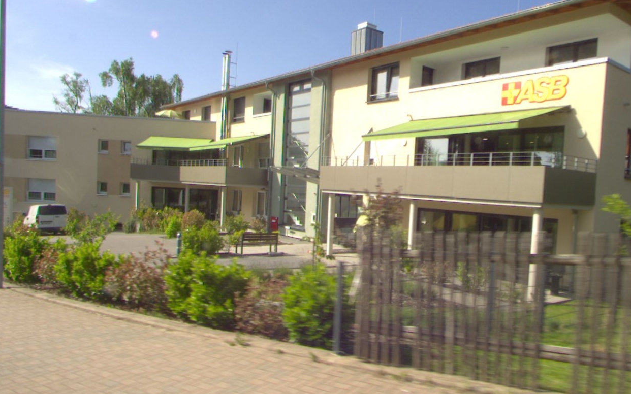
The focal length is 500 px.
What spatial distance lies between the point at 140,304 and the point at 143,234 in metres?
22.7

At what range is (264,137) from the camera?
31.2m

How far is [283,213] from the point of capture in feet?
95.5

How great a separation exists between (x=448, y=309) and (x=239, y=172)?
19.2m

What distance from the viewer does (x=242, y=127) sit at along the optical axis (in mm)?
33758

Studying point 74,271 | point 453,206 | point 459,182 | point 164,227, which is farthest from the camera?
point 164,227

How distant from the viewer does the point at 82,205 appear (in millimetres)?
37531

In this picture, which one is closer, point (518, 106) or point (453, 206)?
point (518, 106)

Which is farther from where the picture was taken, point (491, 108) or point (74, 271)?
point (491, 108)

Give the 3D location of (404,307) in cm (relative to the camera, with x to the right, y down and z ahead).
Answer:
(207, 248, 1138)

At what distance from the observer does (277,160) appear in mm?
29347

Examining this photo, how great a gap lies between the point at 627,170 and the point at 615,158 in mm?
1737

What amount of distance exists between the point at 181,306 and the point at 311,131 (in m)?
20.2

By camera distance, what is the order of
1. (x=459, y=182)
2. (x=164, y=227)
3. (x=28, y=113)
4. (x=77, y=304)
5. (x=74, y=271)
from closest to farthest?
(x=77, y=304) → (x=74, y=271) → (x=459, y=182) → (x=164, y=227) → (x=28, y=113)

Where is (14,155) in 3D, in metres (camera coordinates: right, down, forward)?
(-21.19, -2.81, 37.56)

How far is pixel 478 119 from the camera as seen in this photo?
17443 millimetres

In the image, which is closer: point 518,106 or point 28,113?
point 518,106

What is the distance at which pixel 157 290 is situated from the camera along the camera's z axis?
801cm

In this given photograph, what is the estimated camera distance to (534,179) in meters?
12.8

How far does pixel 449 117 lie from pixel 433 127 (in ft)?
5.30

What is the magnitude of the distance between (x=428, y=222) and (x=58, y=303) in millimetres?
17226

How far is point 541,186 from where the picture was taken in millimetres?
12751

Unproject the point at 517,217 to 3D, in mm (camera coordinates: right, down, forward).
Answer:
(7080, 674, 16840)
